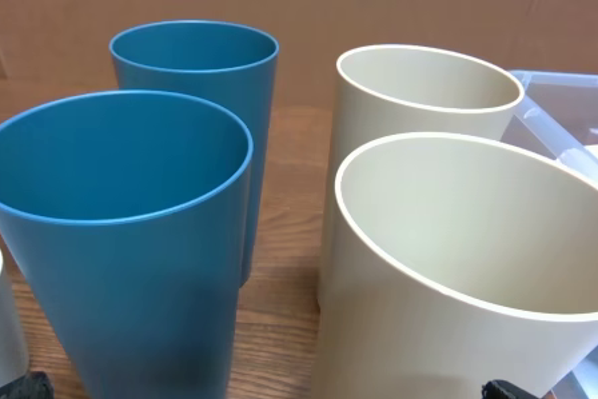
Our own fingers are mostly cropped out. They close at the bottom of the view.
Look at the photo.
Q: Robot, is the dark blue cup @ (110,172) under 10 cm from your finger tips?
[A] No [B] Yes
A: A
